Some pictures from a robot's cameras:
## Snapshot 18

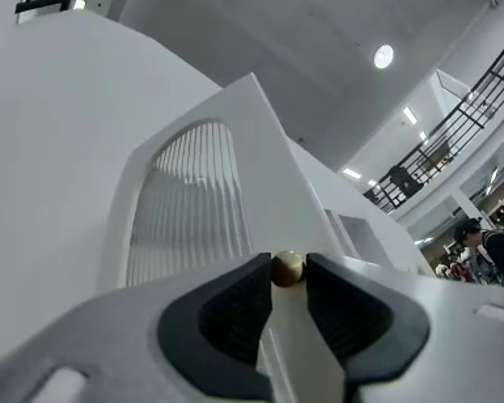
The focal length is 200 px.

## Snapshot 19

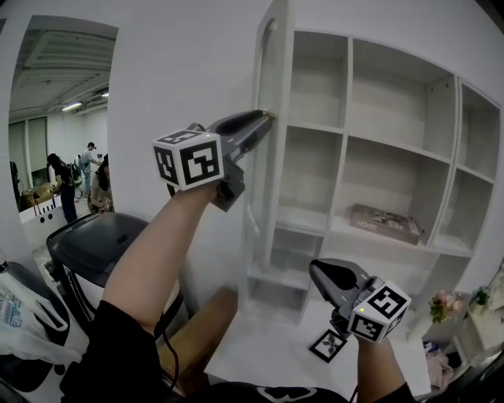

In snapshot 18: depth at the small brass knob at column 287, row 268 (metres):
0.11
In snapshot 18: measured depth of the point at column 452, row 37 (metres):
2.37
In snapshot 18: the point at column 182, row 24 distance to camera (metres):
2.92
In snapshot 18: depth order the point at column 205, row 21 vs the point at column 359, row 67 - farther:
point at column 359, row 67
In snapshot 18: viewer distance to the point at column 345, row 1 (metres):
2.48
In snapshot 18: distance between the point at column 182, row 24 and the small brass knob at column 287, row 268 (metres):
4.70
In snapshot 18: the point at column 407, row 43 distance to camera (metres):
2.88
